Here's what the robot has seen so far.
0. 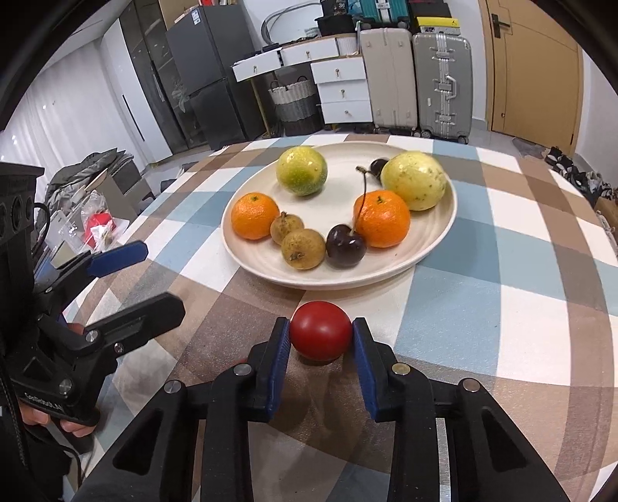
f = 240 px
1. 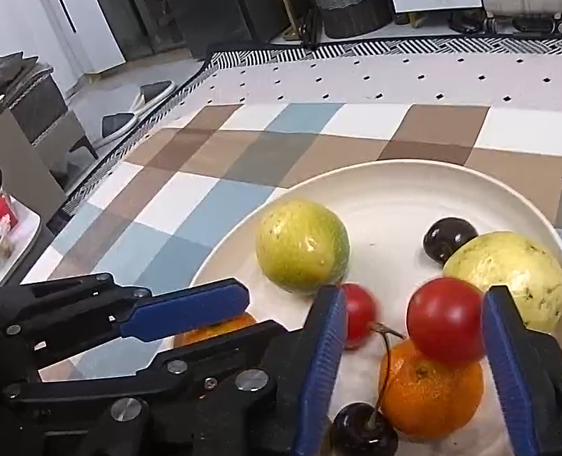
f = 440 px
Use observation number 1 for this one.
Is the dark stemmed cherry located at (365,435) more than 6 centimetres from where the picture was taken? Yes.
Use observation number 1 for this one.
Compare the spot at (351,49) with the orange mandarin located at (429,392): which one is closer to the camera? The orange mandarin located at (429,392).
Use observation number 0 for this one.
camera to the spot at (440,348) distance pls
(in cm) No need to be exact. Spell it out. Eleven centimetres.
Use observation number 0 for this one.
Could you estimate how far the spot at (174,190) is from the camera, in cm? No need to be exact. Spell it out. Thirty-five centimetres.
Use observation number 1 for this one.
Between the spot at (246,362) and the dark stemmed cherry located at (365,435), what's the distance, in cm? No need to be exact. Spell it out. Five centimetres.
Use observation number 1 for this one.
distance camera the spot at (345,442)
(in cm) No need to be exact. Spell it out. Fifteen centimetres.
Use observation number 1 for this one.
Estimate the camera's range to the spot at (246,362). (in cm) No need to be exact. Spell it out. Sixteen centimetres.
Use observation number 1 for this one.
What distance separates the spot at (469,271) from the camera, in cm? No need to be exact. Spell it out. Fifteen centimetres.
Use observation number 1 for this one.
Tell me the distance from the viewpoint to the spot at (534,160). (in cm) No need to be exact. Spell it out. Twenty-four centimetres.
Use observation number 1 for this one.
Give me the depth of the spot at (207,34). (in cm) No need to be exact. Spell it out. Two hundred eight centimetres.
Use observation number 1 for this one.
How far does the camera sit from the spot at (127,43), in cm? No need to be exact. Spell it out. Two hundred sixty-five centimetres.
